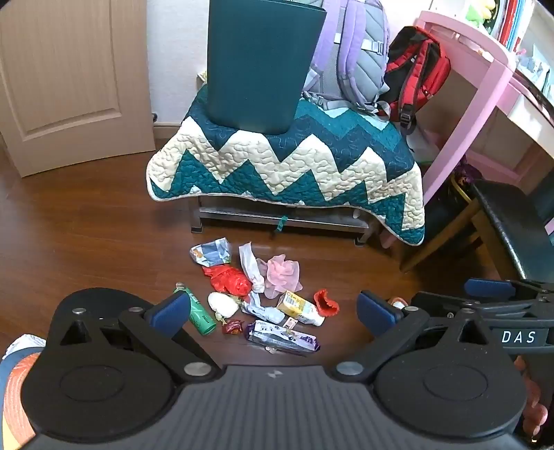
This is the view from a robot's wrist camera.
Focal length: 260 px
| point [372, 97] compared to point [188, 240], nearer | point [372, 97] |
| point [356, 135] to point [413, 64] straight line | 33.6 cm |
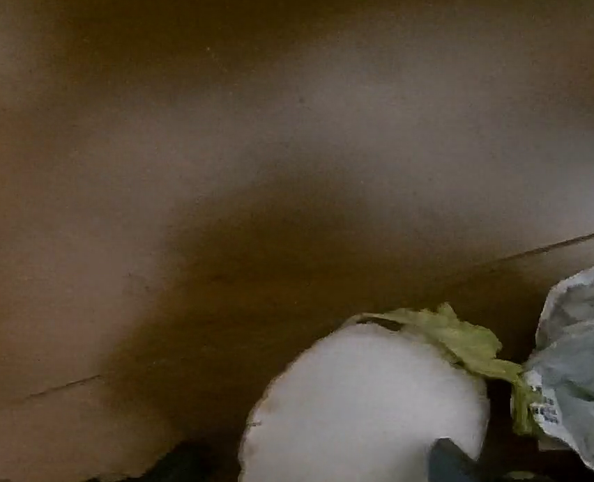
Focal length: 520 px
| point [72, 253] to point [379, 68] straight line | 10.7 cm |
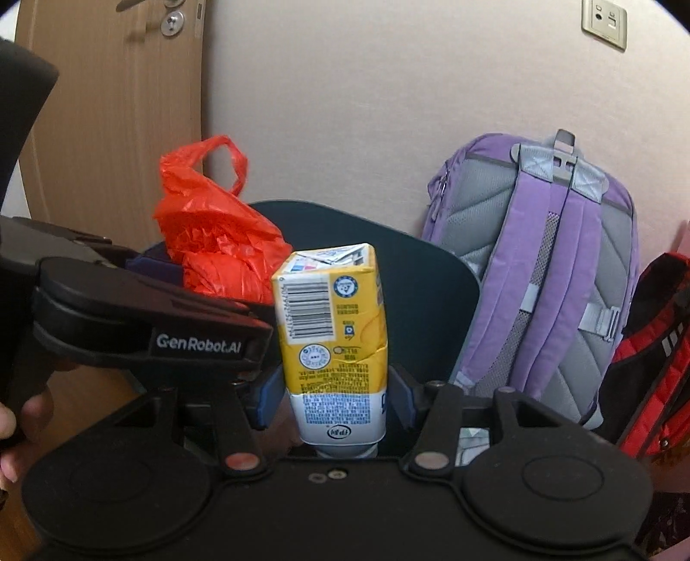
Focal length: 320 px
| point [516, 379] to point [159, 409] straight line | 40.4 cm |
